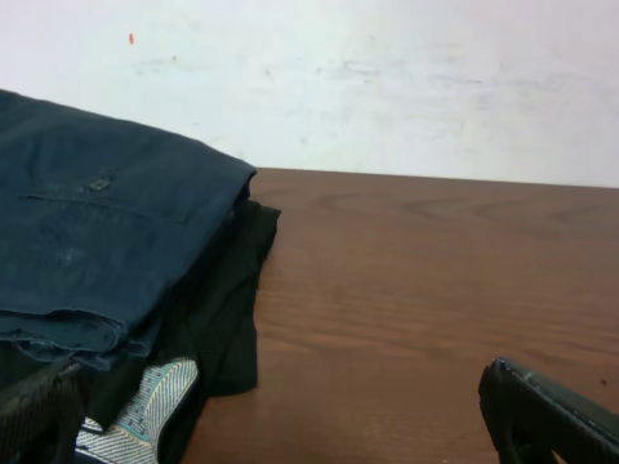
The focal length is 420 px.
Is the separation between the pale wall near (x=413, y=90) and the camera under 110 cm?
Yes.
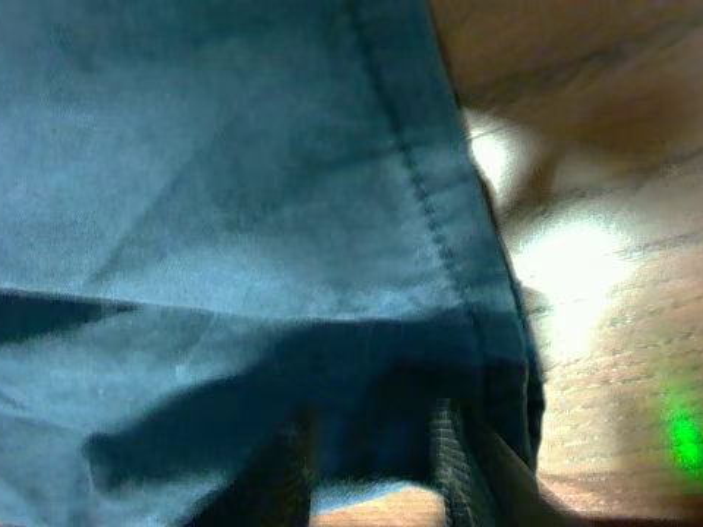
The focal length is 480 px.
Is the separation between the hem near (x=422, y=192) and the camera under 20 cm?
Yes.
